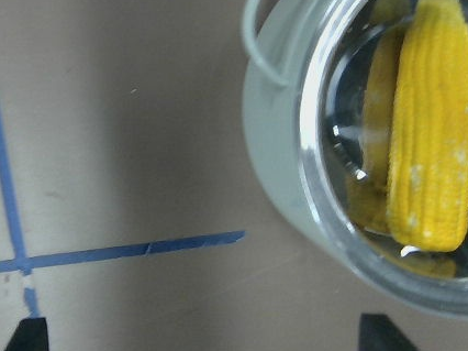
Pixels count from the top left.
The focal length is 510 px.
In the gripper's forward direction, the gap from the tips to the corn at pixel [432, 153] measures 6.7 inches.
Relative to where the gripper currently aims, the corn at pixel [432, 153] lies 6.3 inches right and 1.3 inches up.
